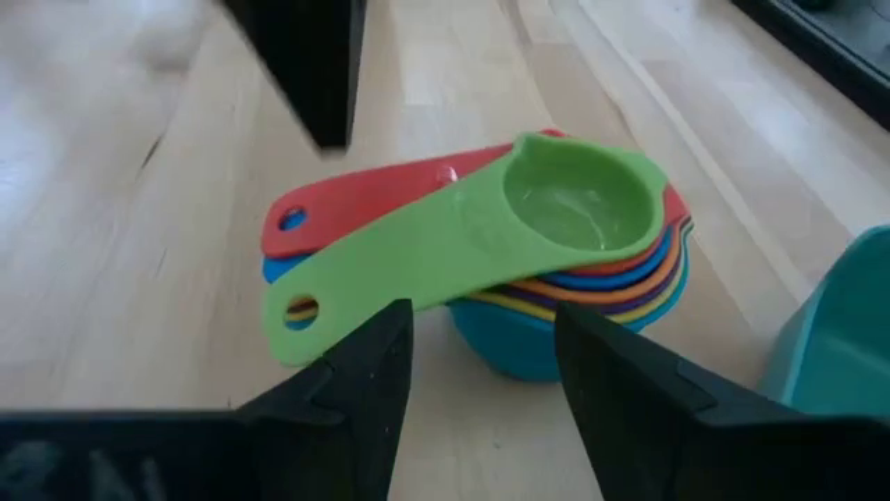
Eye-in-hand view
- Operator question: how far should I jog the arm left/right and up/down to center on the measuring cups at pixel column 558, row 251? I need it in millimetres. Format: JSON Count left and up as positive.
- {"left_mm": -23, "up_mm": 8}
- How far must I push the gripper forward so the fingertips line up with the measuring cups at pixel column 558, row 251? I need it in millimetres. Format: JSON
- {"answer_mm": 28}
